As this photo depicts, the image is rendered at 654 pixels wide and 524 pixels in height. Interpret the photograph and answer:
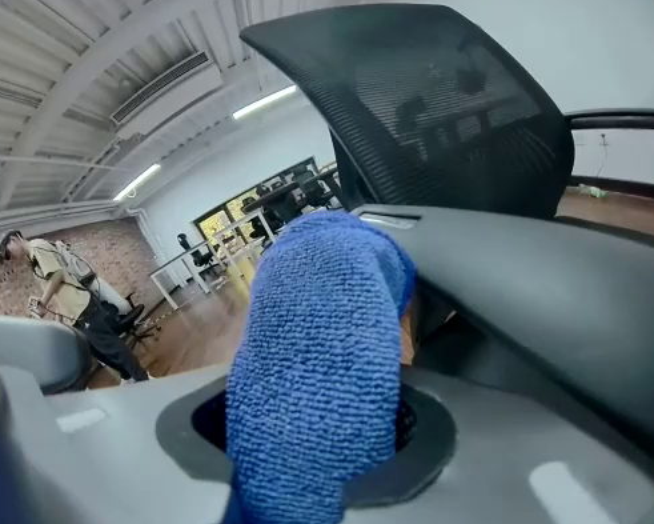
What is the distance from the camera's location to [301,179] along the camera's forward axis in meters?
3.47

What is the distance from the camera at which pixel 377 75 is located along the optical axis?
169 millimetres

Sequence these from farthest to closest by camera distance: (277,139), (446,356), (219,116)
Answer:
(277,139), (219,116), (446,356)

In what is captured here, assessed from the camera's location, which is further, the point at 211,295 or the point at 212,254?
the point at 212,254

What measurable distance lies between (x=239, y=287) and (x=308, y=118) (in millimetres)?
4008

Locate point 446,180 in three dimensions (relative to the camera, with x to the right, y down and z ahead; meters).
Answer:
(0.110, -0.072, 0.164)

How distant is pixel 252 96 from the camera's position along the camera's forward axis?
3020 mm

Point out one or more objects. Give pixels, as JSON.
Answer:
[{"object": "grey armrest", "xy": [549, 279]}, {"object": "cloth", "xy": [319, 362]}]

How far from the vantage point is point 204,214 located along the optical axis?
418.8 centimetres

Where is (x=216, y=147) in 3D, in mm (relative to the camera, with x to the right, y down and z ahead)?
(-2253, -2394, 3451)

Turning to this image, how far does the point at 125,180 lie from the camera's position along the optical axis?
9.047 feet

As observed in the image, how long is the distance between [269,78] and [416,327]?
428.5cm

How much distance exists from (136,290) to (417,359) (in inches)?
196.07

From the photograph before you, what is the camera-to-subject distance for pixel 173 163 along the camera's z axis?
3.24 meters

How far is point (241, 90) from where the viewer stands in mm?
2643

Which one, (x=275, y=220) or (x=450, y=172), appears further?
(x=275, y=220)

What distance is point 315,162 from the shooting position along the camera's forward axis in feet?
14.31

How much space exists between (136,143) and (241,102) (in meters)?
2.06
